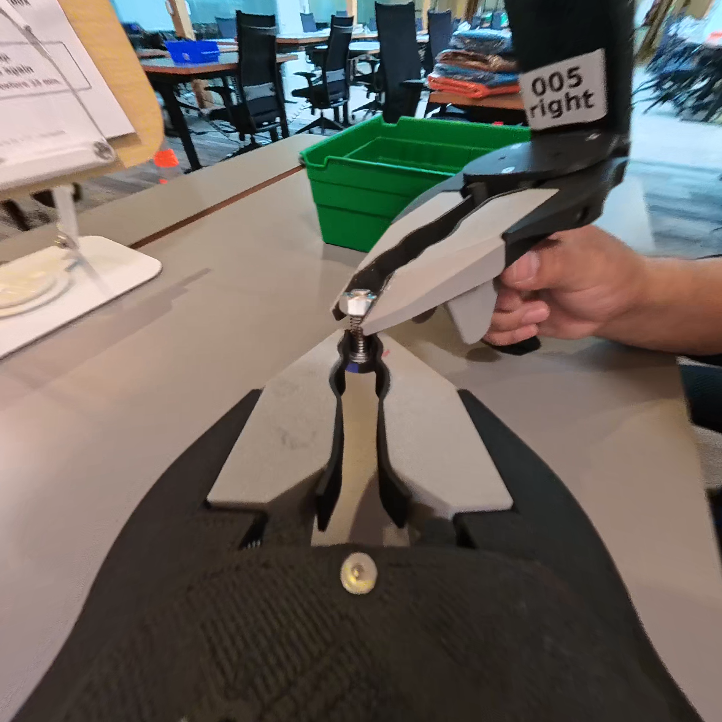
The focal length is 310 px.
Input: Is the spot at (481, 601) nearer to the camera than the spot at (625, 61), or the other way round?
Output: spot at (481, 601)
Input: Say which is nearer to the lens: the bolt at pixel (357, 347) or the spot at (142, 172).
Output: bolt at pixel (357, 347)
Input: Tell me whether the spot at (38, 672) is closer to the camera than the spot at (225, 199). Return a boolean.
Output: True
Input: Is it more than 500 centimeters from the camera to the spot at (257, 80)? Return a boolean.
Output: False
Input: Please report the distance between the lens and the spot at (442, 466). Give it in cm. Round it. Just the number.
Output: 7
